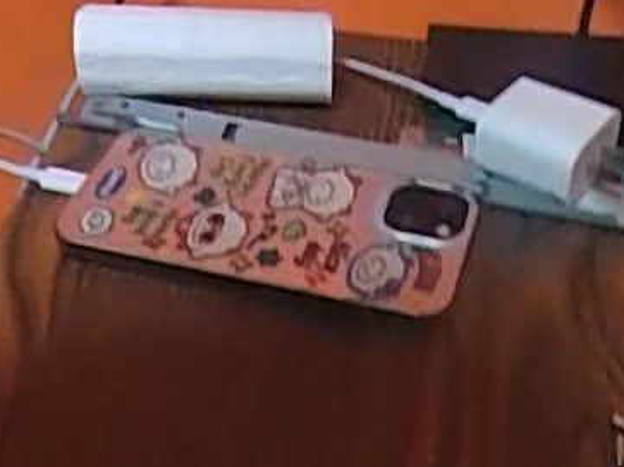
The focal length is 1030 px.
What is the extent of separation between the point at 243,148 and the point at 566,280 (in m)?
0.135

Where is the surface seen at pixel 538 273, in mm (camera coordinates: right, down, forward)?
(82, 14, 365)

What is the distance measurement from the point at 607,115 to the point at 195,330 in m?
0.169

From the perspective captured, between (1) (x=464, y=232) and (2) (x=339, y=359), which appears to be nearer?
(2) (x=339, y=359)

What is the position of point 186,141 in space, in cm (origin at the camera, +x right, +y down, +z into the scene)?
(-4.9, -3.6, 41.1)

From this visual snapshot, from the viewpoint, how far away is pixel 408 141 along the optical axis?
422 millimetres

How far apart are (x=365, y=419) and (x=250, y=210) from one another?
0.102 m

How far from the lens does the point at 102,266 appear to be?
0.367 metres

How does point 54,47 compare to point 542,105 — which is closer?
point 542,105

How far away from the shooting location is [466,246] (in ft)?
1.192

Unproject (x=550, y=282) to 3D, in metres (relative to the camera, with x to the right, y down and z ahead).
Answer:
(0.085, 0.017, 0.362)

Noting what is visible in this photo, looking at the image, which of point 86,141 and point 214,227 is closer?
point 214,227

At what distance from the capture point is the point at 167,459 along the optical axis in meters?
0.310

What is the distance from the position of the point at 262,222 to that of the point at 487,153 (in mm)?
92

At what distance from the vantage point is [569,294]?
0.359 meters

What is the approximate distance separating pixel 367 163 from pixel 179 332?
0.104 m

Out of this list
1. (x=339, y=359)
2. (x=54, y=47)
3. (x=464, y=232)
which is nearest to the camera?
(x=339, y=359)

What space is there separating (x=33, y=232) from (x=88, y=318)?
45 millimetres

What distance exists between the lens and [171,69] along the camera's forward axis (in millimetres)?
424

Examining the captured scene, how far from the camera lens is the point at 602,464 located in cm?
30.5

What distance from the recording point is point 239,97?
0.432 metres

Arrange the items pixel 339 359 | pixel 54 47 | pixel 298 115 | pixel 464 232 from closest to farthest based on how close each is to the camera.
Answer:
pixel 339 359
pixel 464 232
pixel 298 115
pixel 54 47

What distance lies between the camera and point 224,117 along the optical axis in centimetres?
42.9
